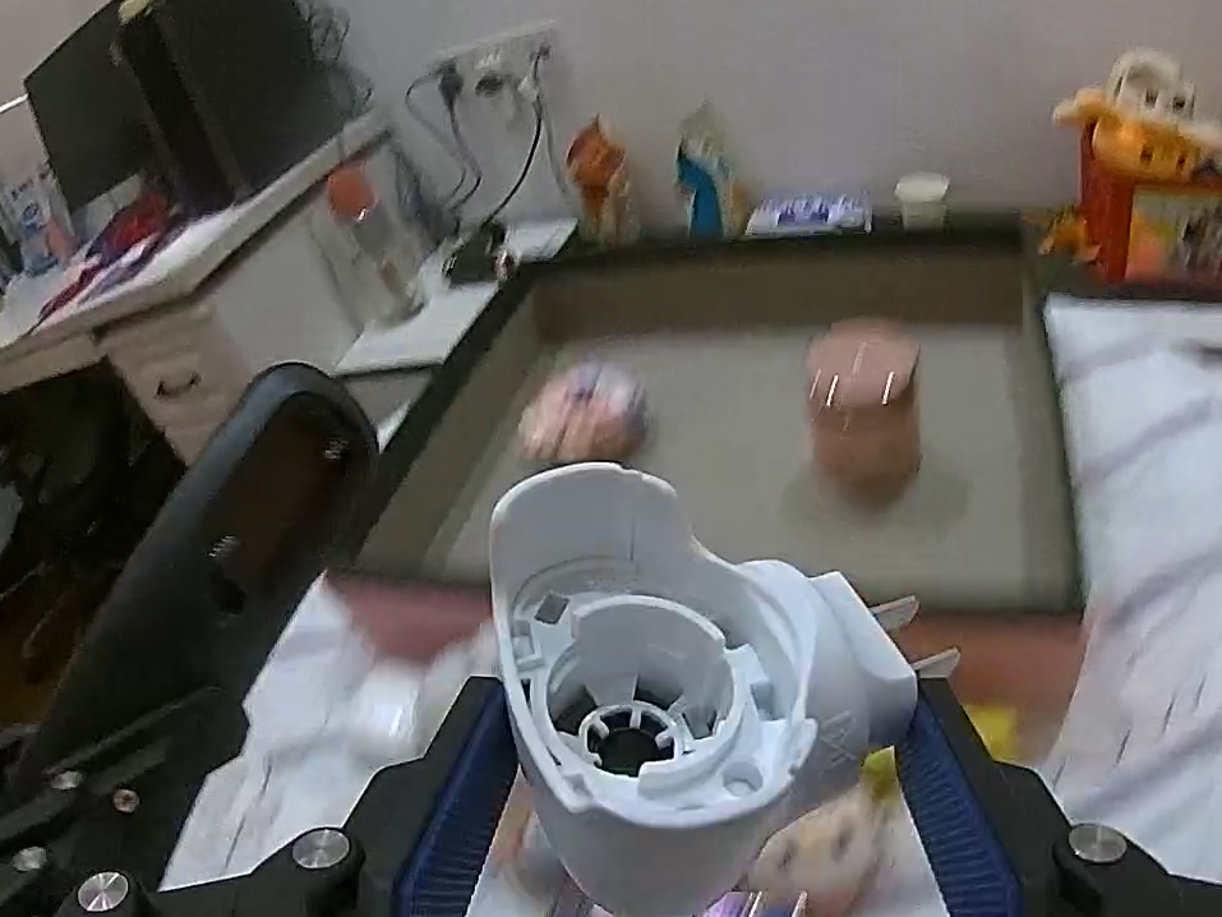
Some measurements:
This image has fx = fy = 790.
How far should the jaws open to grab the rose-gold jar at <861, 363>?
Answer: about 42 millimeters
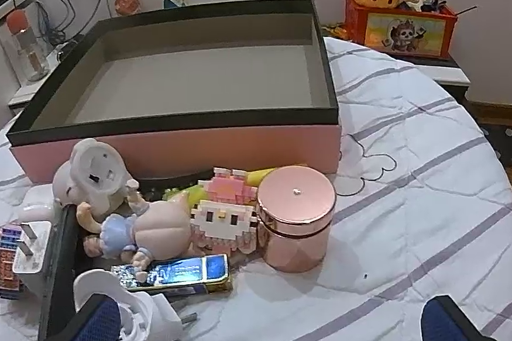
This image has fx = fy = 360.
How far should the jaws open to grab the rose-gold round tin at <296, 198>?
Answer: about 40 millimeters
